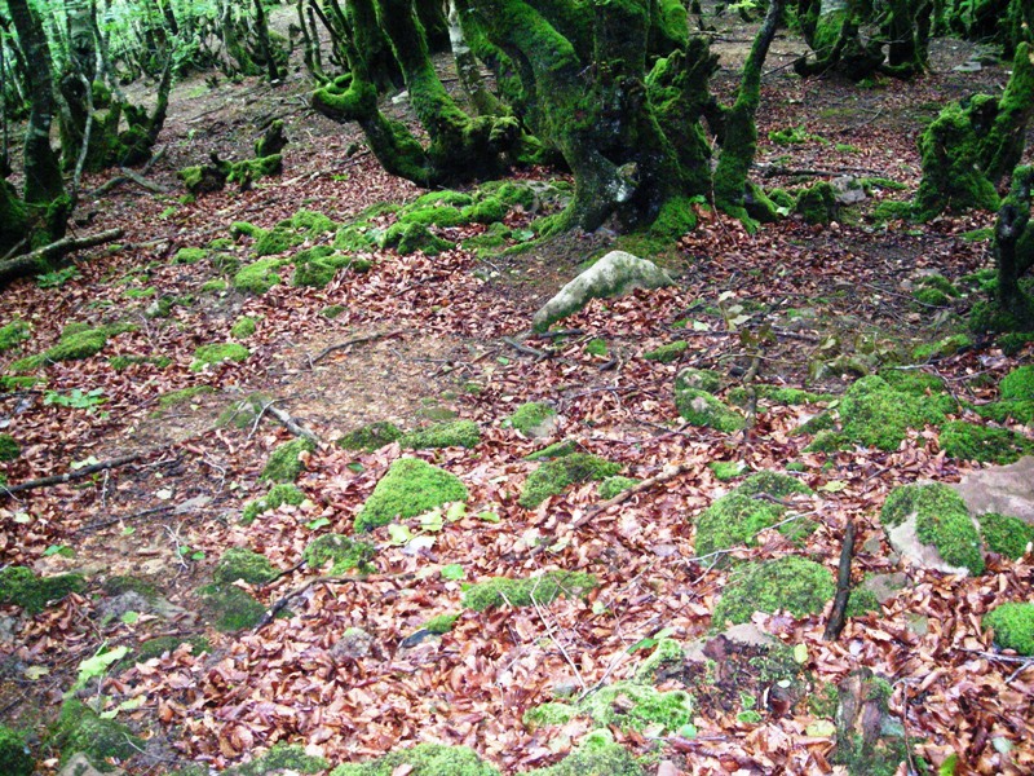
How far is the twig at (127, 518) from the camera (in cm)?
350.4
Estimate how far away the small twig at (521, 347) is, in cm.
521.4
